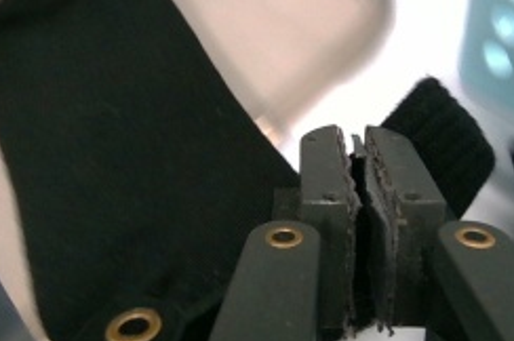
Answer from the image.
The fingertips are 1.4 in off the table.
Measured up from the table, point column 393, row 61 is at 0.0 in.
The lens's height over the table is 5.4 in.
